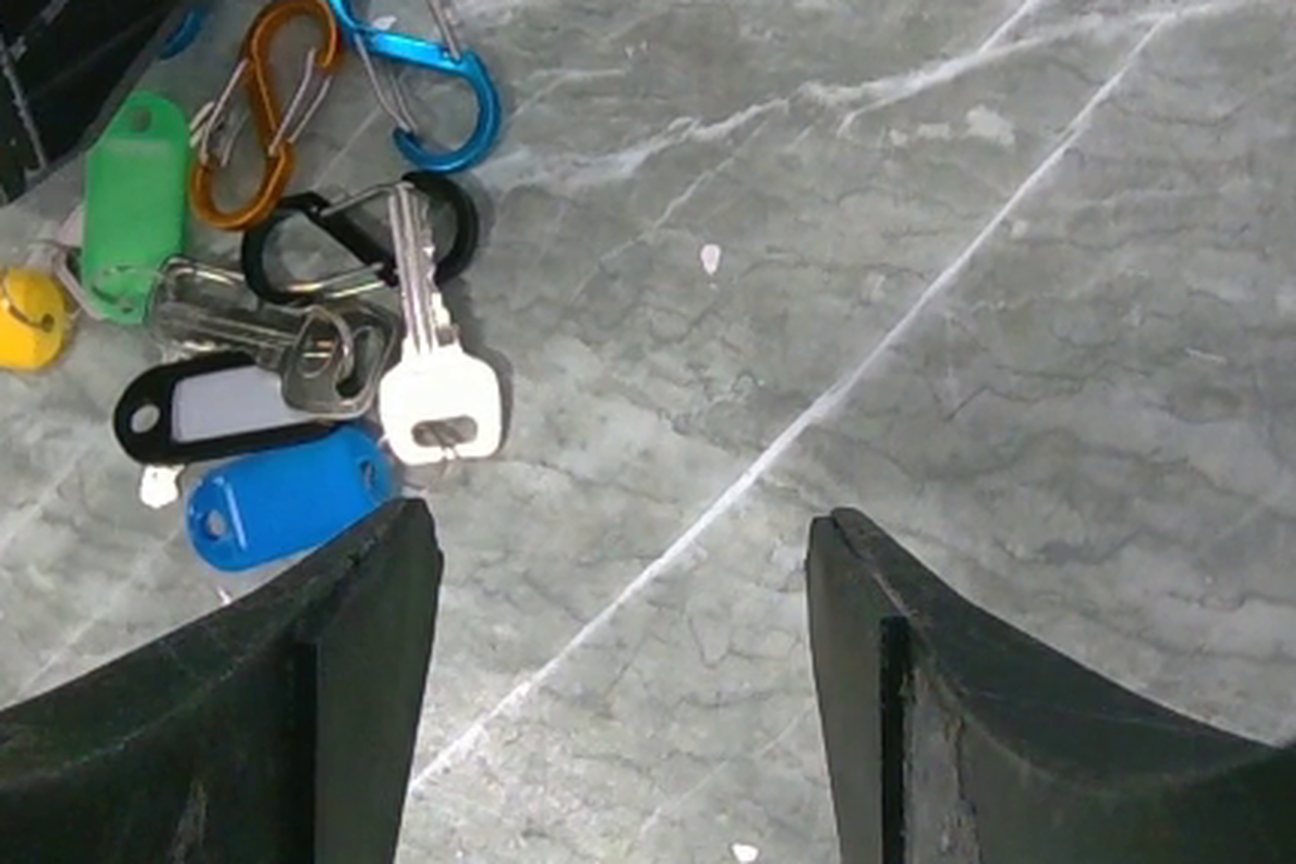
To place the green tag at pixel (137,194) at the horizontal centre of the image, should we move it left or right? Right.
To be horizontally centred in the wrist-camera photo, does the blue tag at pixel (291,502) need to move right or left? Right.
Taking the blue tag at pixel (291,502) as the starting point, is the green tag at pixel (137,194) up or down in the frame? Up.
To bring the green tag at pixel (137,194) over to the black-framed white tag at pixel (222,406), does the robot need to move it down or up in the image? Down.
Which horizontal direction must the black-framed white tag at pixel (222,406) itself travel to be centred in the picture? Right.
